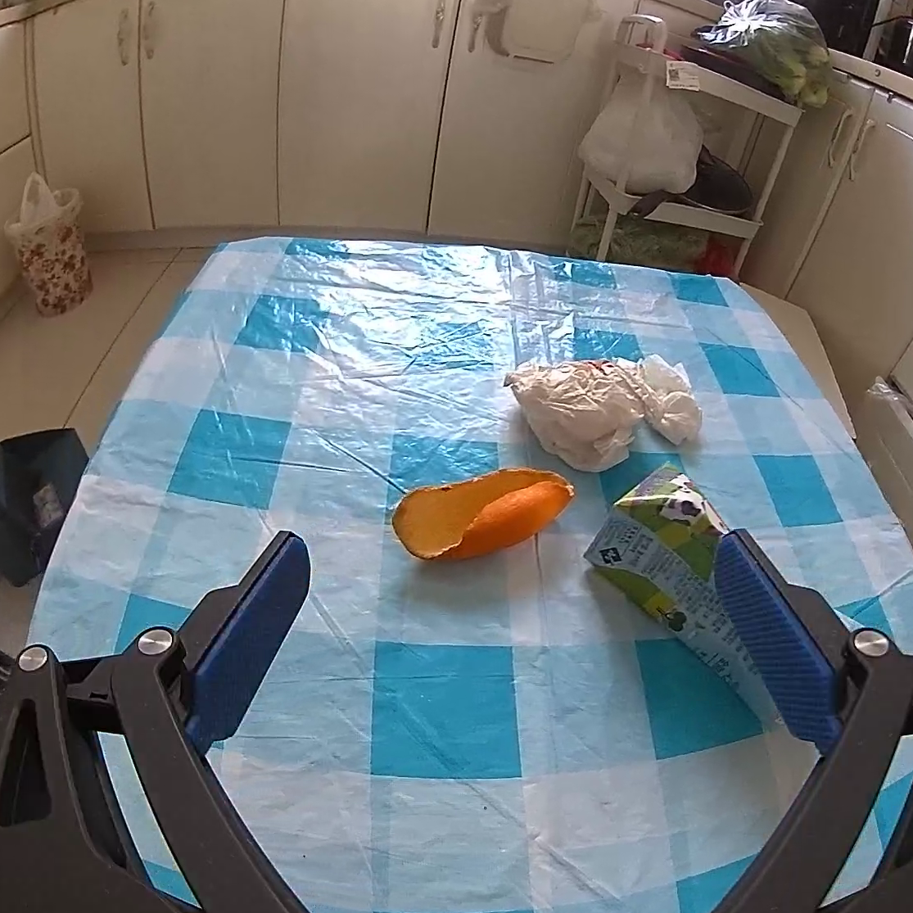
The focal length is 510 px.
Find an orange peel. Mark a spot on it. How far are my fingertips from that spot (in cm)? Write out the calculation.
Where the fingertips would meet: at (508, 525), depth: about 13.1 cm
Orange peel: at (482, 524), depth: about 20.8 cm
Forward = object depth - fingertip depth = 20.8 - 13.1 = 7.7 cm
Right of the fingertips: about -1.1 cm
Down from the fingertips: about 2.0 cm
Distance = sqrt(forward^2 + right^2 + down^2) = sqrt(7.7^2 + (-1.1)^2 + 2.0^2) = 8.0 cm
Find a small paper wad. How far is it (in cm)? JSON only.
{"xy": [671, 400], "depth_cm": 29.5}
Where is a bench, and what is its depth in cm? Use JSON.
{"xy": [431, 748], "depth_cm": 15.1}
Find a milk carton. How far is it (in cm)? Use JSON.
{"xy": [665, 576], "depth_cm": 19.7}
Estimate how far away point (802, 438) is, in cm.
31.5
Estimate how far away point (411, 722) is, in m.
0.157
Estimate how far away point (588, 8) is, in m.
0.720
